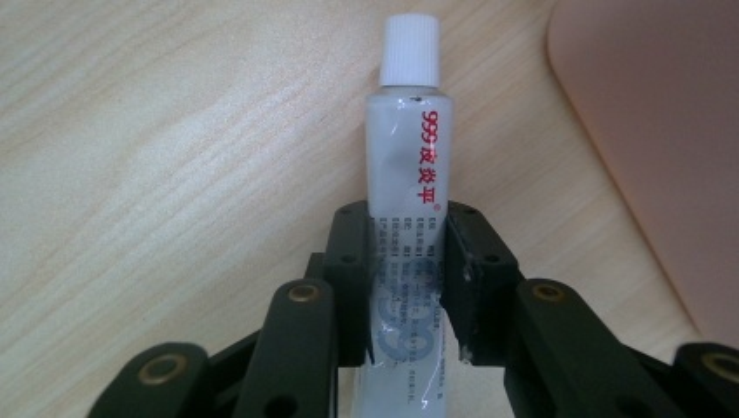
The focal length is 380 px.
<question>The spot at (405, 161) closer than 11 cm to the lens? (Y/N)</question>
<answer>Y</answer>
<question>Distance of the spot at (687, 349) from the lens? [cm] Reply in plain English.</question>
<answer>About 6.0 cm.</answer>
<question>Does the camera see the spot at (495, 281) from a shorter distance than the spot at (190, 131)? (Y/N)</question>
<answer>Y</answer>
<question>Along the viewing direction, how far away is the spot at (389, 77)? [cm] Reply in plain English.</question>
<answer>Around 8.7 cm.</answer>
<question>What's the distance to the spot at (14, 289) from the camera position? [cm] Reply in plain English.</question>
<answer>The spot at (14, 289) sits about 11.1 cm away.</answer>
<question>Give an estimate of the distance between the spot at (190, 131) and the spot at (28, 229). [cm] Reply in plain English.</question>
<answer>Around 5.4 cm.</answer>
